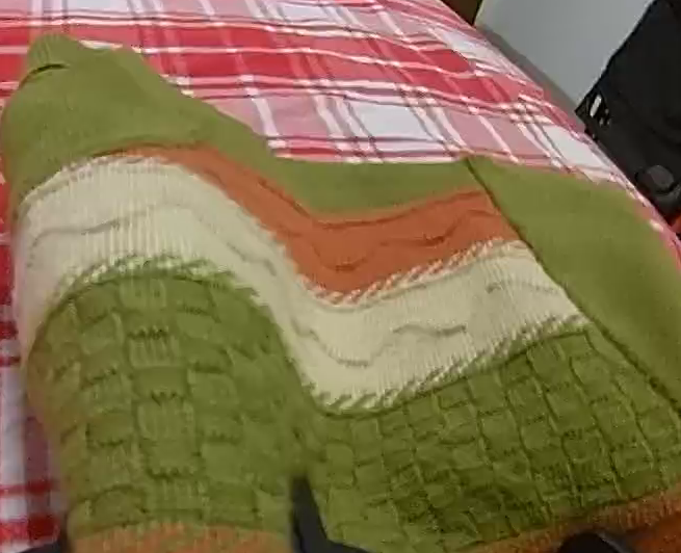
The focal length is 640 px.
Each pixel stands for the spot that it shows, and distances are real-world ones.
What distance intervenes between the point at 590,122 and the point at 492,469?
207.1 centimetres

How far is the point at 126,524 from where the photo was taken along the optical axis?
0.271 feet

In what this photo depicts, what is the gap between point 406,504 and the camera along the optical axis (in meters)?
0.144

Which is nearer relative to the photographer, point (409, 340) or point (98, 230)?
point (98, 230)

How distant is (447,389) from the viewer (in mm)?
164

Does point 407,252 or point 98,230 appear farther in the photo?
point 407,252

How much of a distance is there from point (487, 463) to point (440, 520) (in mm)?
20

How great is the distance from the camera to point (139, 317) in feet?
0.356

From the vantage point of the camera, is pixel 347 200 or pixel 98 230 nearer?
pixel 98 230

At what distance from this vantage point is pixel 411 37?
1.641 feet

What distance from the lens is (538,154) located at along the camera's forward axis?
1.379ft

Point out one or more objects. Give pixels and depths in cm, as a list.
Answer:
- small knitted sweater (210, 374): 10.6 cm

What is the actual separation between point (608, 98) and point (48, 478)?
2068 millimetres

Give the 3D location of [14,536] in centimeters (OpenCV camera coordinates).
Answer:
(-8.0, 6.6, 13.5)

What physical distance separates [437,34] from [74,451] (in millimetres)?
535

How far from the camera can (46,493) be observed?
148 millimetres

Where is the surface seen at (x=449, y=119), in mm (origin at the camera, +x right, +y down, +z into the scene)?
(73, -101, 400)

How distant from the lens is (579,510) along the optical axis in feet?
0.510
